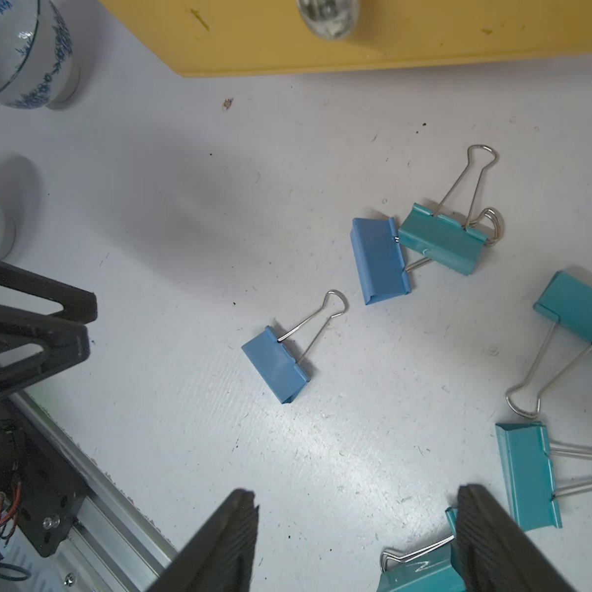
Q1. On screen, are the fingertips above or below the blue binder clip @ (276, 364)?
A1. Below.

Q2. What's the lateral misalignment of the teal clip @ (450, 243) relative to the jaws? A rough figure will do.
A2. 7 cm to the right.

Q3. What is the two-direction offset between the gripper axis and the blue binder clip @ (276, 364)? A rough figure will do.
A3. 4 cm to the left and 5 cm down.

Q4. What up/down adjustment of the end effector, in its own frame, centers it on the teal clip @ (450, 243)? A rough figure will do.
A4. 3 cm up.

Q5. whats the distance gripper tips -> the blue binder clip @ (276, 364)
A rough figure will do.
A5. 15 cm.

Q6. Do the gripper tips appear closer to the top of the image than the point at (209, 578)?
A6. Yes.

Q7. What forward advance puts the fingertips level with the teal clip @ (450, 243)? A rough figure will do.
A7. 13 cm.

